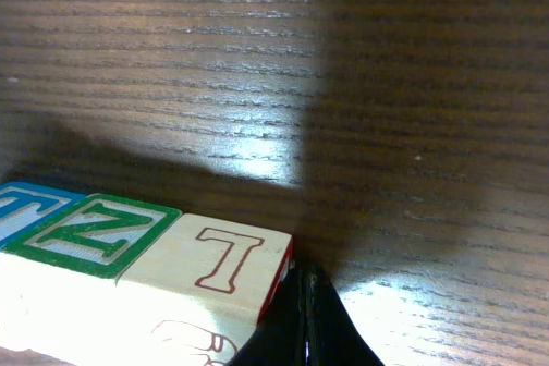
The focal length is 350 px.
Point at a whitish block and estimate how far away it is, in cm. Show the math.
Location: (197, 288)
Endpoints: (120, 278), (264, 306)
Span in pixels = √((264 - 120)² + (306 - 278)²) = 147 px
Physical span ≈ 3.0 cm
Distance from the camera = focal length × physical span / span in pixels = 350 × 3.0 / 147 = 7.1 cm
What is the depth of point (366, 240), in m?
0.087
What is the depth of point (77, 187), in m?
0.102
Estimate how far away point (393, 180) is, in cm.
7.9
